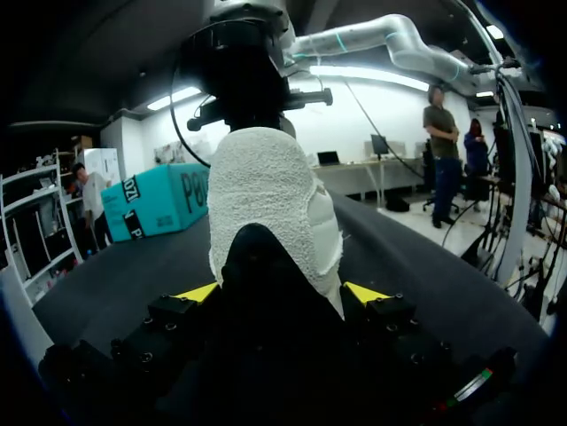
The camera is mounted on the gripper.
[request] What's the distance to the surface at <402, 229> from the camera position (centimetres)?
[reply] around 22.1 centimetres
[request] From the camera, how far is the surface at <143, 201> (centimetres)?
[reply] around 35.7 centimetres
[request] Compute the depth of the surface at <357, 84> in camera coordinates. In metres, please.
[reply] around 2.758 metres
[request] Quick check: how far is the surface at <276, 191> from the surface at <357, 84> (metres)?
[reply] around 3.991 metres
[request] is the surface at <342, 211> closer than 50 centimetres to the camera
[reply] yes
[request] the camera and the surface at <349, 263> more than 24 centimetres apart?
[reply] no
